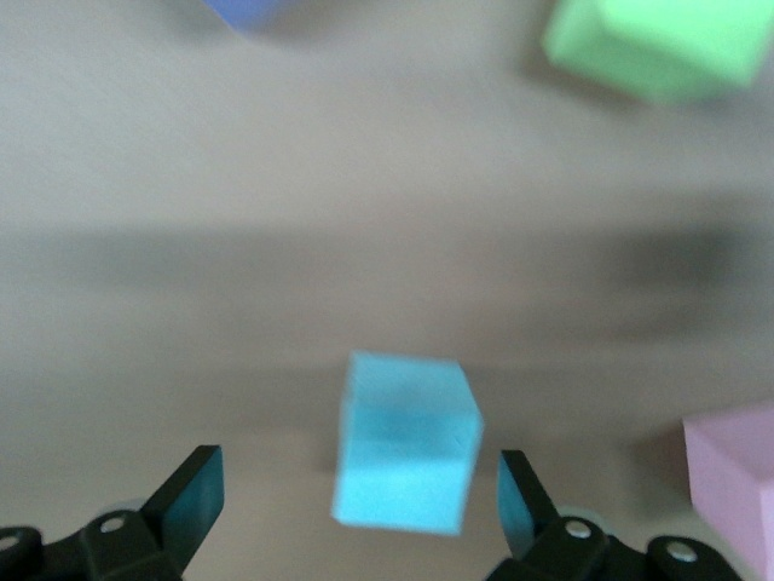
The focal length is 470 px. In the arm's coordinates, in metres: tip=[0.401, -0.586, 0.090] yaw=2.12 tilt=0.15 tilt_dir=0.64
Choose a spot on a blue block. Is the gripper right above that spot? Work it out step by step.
Blue block: at (405, 442)
Spot straight below the gripper: (365, 419)
Error right in the picture ≈ 0.017 m
Error up in the picture ≈ -0.012 m
Picture right, in the arm's axes = (cos(yaw), sin(yaw)) = (cos(2.12), sin(2.12)) = (-0.522, 0.853)
Picture up, in the arm's axes = (-sin(yaw), cos(yaw)) = (-0.853, -0.522)
Move = error right · picture right + error up · picture up = 0.017 · (-0.522, 0.853) + (-0.012) · (-0.853, -0.522) = (0.001, 0.021) m
New position = tip + move = (0.401, -0.586) + (0.001, 0.021) = (0.402, -0.565) m
Distance to move = √(0.001² + 0.021²) = 0.021 m
Lined up (within 0.02 m)? 0.021 ≥ 0.02, so no
